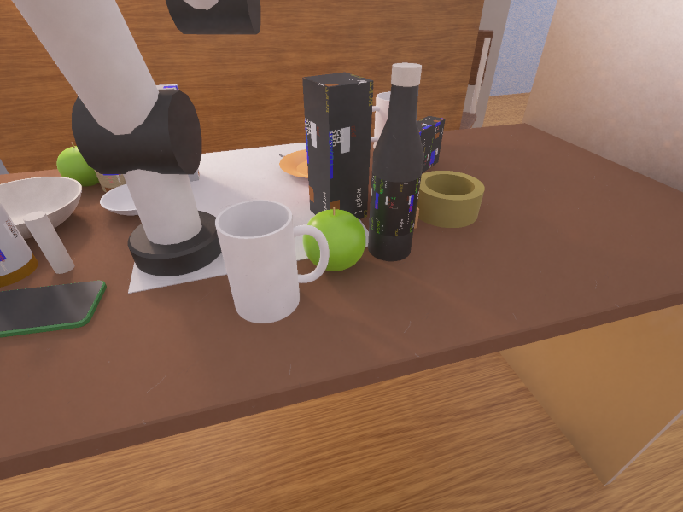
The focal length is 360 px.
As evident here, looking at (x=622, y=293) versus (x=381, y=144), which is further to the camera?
(x=622, y=293)

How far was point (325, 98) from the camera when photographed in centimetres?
44.4

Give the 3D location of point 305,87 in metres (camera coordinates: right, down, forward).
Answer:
(-0.048, -0.222, 0.478)

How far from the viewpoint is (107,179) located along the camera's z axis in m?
0.618

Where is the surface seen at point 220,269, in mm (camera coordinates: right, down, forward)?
(-158, 17, 473)

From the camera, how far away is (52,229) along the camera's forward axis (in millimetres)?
442

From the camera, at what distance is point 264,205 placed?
39.2 cm

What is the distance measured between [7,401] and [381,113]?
2.364 ft

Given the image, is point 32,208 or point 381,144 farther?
point 32,208

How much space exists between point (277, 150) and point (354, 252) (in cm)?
47.2

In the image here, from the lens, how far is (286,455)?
987 mm

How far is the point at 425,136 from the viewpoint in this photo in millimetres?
666

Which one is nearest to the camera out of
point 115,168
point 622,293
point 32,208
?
point 115,168

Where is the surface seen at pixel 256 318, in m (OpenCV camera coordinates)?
(-0.093, 0.068, 0.395)

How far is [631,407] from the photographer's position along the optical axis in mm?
818

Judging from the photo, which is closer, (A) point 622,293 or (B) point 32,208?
(A) point 622,293

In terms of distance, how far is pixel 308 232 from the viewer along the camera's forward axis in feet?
1.237

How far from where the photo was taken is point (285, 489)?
3.017 feet

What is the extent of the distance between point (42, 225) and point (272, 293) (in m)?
0.297

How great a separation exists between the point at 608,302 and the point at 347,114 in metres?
0.388

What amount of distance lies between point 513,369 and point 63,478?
4.376ft

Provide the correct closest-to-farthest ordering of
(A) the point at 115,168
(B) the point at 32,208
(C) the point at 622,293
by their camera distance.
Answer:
(A) the point at 115,168 → (C) the point at 622,293 → (B) the point at 32,208

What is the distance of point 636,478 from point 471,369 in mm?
469
